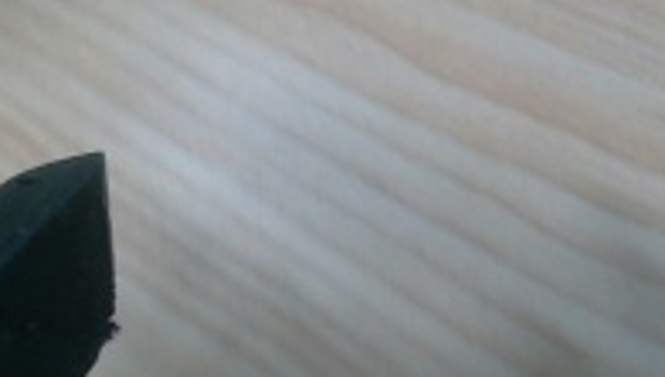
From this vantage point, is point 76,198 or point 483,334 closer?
point 76,198

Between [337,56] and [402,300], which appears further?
[337,56]

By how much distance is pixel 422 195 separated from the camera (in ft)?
0.439

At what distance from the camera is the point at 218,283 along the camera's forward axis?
0.126 metres

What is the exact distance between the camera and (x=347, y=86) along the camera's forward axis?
14.7 centimetres

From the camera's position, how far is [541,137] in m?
0.139

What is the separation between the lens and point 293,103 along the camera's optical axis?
0.475 ft

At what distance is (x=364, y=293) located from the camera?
125 millimetres

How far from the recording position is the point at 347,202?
0.133m

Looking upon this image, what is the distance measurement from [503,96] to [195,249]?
66 millimetres

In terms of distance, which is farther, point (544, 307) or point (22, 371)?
point (544, 307)

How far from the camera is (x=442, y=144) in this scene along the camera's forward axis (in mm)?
139

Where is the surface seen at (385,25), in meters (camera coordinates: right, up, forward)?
(0.011, 0.034, 0.155)

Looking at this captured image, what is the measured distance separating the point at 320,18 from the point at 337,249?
0.054 meters

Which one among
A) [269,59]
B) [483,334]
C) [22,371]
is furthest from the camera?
[269,59]

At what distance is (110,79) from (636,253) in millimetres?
105

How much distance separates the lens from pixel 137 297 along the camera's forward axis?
126 millimetres

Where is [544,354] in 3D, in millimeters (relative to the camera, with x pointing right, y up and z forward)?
(34, -26, 118)

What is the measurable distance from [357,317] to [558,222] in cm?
3.9

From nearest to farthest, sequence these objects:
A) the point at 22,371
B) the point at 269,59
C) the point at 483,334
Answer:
the point at 22,371 < the point at 483,334 < the point at 269,59

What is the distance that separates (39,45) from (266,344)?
8.3cm

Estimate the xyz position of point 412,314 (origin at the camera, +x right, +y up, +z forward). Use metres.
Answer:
(0.013, -0.021, 0.122)

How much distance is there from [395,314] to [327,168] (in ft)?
0.101
